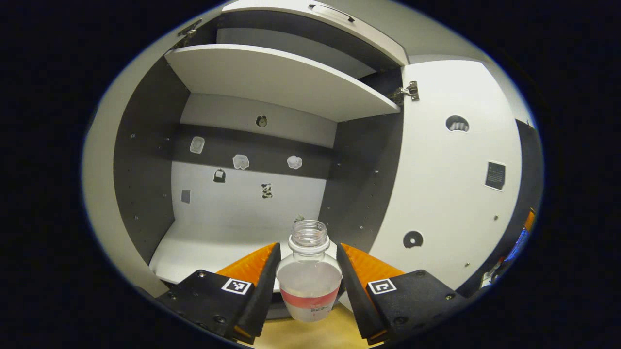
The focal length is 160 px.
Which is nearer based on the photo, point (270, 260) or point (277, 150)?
point (270, 260)

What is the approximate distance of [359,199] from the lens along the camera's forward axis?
352mm

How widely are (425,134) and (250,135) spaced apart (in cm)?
40.3

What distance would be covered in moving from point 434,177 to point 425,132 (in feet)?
0.310

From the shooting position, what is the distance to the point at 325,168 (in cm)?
48.4

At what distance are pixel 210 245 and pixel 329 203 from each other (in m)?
0.360

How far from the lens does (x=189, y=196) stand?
0.340 metres

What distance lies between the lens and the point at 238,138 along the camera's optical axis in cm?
36.9

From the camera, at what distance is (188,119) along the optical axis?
298 millimetres

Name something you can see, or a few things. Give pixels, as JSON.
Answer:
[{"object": "red label", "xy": [309, 300]}]

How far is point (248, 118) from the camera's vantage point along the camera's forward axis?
0.367 m

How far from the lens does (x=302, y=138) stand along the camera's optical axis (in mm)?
439

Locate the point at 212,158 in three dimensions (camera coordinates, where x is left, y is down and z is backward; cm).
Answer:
(26.0, -5.6, -35.1)

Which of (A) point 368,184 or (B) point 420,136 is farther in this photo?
(A) point 368,184

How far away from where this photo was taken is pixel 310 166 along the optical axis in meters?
0.464

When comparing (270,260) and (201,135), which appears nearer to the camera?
(270,260)

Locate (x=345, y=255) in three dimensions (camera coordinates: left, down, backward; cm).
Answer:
(-3.0, 7.6, -11.6)

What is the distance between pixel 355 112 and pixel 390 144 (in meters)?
0.143
